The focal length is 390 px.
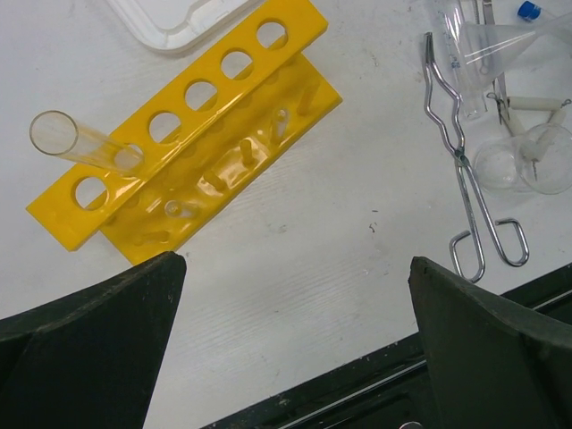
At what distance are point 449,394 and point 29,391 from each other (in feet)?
0.324

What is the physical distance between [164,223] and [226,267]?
2.58 inches

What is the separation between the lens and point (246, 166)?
0.339 metres

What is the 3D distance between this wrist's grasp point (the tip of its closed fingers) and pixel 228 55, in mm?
176

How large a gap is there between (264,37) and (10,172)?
0.804 feet

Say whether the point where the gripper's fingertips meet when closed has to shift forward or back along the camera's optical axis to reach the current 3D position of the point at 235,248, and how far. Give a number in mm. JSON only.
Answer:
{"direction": "forward", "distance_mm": 199}

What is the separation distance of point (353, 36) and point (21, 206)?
1.074 feet

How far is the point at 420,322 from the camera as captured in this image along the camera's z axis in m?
0.131

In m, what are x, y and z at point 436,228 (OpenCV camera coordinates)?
(0.143, 0.013, 0.360)

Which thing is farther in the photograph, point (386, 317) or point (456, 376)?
point (386, 317)

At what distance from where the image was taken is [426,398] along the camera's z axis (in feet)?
1.172

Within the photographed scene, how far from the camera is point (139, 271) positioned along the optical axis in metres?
0.121

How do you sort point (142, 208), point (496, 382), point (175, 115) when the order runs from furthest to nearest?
point (142, 208), point (175, 115), point (496, 382)

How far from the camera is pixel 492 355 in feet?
0.261

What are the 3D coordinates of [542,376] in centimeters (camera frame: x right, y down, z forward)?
(4.3, 2.7, 6.2)

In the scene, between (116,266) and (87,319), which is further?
(116,266)

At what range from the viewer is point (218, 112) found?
259 millimetres

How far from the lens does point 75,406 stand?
0.084m

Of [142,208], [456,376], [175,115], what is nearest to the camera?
[456,376]

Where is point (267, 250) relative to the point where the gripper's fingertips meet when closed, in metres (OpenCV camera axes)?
(-0.020, 0.014, 0.201)

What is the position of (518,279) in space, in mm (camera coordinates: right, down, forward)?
(229, 64, 365)

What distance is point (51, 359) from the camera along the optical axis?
76 millimetres

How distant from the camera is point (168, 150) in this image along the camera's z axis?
0.258 meters

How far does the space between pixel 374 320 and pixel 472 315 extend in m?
0.280

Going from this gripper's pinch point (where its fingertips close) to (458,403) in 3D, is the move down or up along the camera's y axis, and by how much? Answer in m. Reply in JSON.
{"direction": "down", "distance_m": 0.030}

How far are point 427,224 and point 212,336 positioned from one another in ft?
0.732
